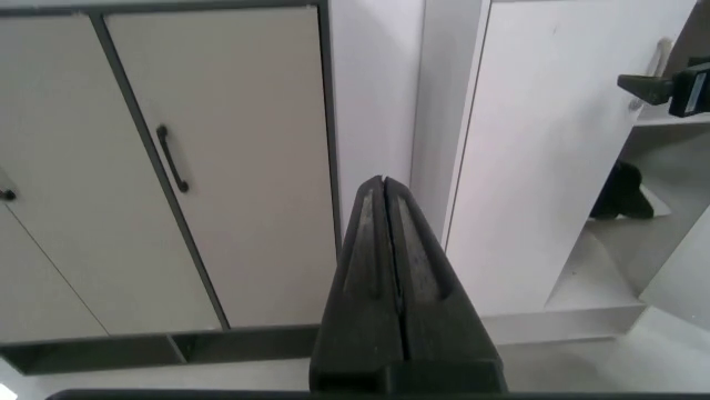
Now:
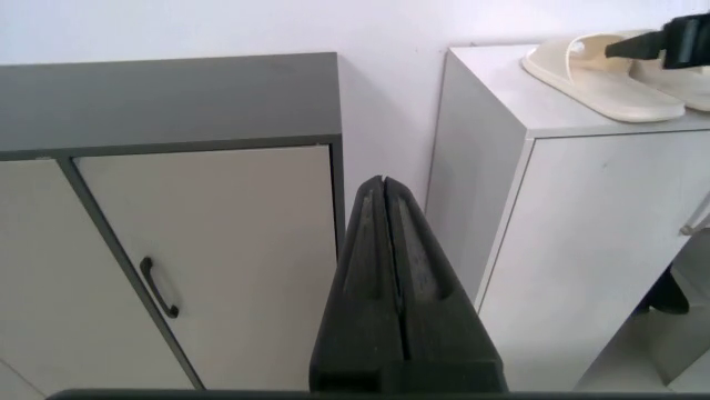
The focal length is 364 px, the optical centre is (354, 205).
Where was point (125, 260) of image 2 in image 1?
[144, 128]
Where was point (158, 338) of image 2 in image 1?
[171, 221]
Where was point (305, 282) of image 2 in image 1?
[302, 149]
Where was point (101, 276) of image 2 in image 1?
[121, 145]
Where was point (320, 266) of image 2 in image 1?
[314, 129]
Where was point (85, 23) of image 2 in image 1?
out of view
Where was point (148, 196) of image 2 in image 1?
[162, 54]
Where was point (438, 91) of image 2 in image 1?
[420, 11]
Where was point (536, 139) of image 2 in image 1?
out of view
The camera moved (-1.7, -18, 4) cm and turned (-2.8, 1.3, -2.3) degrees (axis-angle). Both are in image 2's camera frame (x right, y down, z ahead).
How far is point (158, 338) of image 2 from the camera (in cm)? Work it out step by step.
Match in image 1: (171, 221)
Lens distortion: small
Without the rotation = (171, 221) rotated by (2.8, -1.3, 2.3) degrees = (160, 196)
Parallax in y = 196 - 338 = -142 px
Pixels from centre = 196 - 205 = -9 px
Depth = (focal length × move down - pixels from centre × move ahead) / parallax = (364 × (-18) - (-9) × 4) / (-142) = (-6552 - (-36)) / (-142) = -6516 / (-142) = 45.9 cm
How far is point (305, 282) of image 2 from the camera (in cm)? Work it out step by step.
Match in image 1: (302, 149)
Lens distortion: small
Without the rotation = (302, 149) rotated by (2.8, -1.3, 2.3) degrees = (296, 128)
Parallax in y = 128 - 282 = -154 px
Pixels from centre = 128 - 205 = -77 px
Depth = (focal length × move down - pixels from centre × move ahead) / parallax = (364 × (-18) - (-77) × 4) / (-154) = (-6552 - (-308)) / (-154) = -6244 / (-154) = 40.5 cm
